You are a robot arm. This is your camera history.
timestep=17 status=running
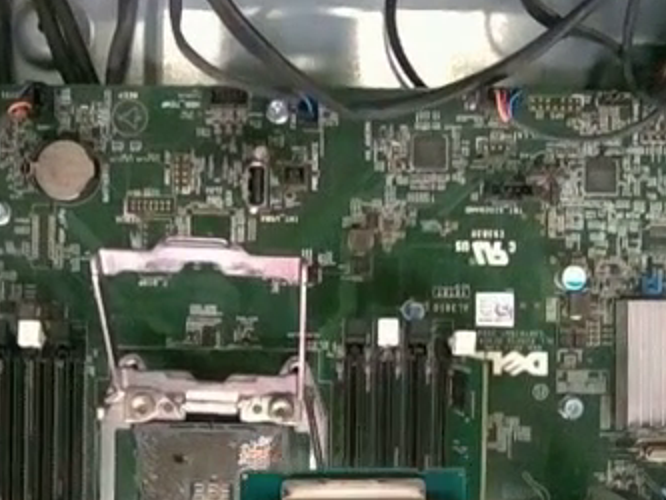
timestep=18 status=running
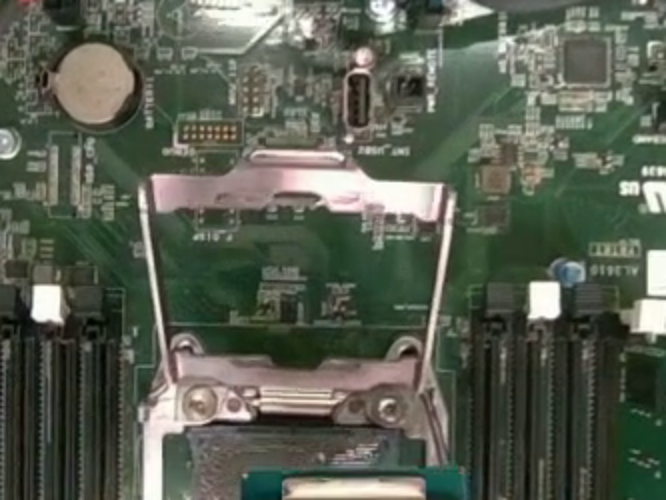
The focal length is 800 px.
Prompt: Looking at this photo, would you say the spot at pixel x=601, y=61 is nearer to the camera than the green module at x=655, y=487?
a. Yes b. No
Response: b. No

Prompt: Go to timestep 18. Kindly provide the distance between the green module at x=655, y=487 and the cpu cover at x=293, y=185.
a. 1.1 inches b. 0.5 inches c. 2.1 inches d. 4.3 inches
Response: d. 4.3 inches

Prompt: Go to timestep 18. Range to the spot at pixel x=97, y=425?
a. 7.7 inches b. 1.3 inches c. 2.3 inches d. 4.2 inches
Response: a. 7.7 inches

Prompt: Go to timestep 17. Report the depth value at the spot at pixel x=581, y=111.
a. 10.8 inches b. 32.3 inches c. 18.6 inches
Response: a. 10.8 inches

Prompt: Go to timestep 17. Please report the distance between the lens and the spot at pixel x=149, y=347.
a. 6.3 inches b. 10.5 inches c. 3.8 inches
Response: b. 10.5 inches

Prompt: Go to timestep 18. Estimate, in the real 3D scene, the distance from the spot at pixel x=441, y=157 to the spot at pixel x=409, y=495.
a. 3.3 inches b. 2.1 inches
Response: a. 3.3 inches

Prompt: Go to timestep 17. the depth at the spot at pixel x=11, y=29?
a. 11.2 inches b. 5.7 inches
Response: a. 11.2 inches

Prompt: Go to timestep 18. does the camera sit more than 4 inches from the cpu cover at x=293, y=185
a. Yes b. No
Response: a. Yes

